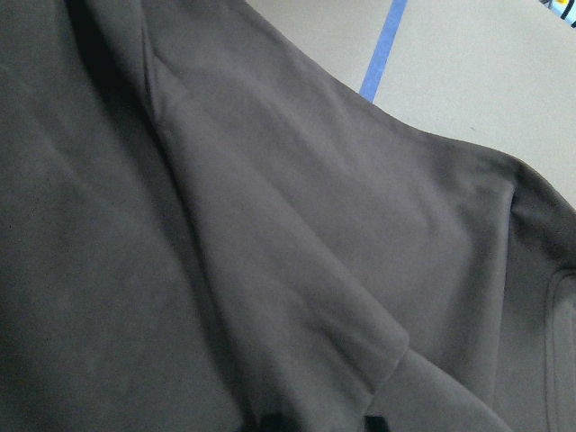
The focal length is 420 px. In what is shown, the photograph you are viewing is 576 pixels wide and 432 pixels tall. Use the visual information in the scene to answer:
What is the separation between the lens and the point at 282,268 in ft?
0.548

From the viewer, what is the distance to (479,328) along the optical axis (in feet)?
0.726

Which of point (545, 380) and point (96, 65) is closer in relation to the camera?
point (96, 65)

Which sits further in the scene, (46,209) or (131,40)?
(131,40)

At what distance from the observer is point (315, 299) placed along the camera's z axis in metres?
0.168

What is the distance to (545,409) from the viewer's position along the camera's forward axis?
0.223 m

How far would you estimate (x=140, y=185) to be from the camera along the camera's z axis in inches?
6.69

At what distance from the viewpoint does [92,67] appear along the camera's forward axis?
17.3cm

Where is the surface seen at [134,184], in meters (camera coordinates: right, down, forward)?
(-0.063, -0.012, 0.169)

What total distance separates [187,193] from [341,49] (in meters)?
0.146

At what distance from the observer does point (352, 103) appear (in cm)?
24.2

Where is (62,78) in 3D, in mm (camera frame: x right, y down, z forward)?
(-89, -54, 164)

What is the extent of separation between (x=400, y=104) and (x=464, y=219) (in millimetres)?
80

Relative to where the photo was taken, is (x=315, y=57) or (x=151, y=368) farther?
(x=315, y=57)

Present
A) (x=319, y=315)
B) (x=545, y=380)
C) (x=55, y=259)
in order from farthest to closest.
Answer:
(x=545, y=380) > (x=319, y=315) > (x=55, y=259)

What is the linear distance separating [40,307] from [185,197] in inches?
2.49

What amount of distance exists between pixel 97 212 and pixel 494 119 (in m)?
0.265

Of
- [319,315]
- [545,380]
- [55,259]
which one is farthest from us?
[545,380]

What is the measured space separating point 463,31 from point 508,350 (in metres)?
0.231

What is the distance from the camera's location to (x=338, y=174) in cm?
22.0

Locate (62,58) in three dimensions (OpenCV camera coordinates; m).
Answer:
(-0.089, -0.062, 0.164)

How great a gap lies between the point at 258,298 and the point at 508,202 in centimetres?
16.2

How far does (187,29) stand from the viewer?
0.210 metres
